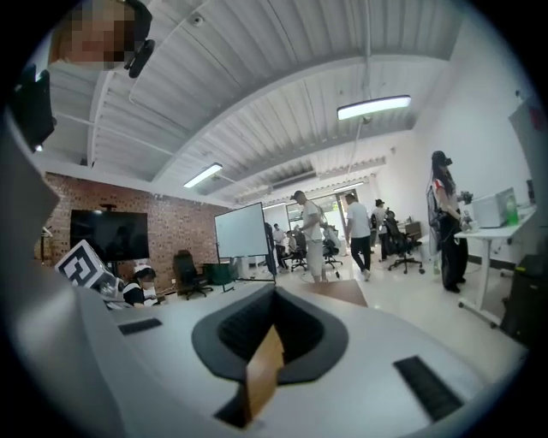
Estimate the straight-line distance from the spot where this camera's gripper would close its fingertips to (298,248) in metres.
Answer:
3.699

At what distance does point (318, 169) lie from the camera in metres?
3.951

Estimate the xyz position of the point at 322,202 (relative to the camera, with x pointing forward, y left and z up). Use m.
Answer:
(5.113, -2.051, 0.627)

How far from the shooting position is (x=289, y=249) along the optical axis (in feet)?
12.209

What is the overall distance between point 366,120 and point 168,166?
12.159 ft

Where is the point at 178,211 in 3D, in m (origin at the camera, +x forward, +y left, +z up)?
(3.099, 2.566, 0.159)

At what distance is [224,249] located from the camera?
2563 mm

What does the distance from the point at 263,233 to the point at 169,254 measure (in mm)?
2512

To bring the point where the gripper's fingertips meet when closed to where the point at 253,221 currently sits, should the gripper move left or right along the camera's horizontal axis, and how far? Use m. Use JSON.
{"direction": "left", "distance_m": 0.315}

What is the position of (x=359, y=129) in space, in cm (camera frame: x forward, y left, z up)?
(190.5, -164.0, 166.6)

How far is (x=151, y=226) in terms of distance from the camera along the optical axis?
2.372 metres

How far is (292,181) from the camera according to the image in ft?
12.757

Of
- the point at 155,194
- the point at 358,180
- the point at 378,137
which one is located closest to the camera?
the point at 378,137

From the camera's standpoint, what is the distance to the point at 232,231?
97.65 inches

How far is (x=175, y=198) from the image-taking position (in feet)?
10.106

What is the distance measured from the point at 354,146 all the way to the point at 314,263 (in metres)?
3.034

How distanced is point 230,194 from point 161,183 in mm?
2395

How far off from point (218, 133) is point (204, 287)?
362.9cm

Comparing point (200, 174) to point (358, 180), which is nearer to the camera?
point (200, 174)

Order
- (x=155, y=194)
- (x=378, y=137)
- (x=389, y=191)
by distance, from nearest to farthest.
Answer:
(x=378, y=137)
(x=155, y=194)
(x=389, y=191)

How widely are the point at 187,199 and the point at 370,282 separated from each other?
15.773ft

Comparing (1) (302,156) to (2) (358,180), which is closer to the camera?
(1) (302,156)

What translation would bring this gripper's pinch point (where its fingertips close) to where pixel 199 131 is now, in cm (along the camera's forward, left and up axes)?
(149.9, 110.8, 136.7)

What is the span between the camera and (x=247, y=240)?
2.279 metres

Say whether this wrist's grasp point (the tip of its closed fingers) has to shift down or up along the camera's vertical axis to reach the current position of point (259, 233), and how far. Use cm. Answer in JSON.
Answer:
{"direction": "down", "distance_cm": 22.4}

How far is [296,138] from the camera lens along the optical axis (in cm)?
244.0

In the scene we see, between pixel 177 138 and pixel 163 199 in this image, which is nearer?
pixel 177 138
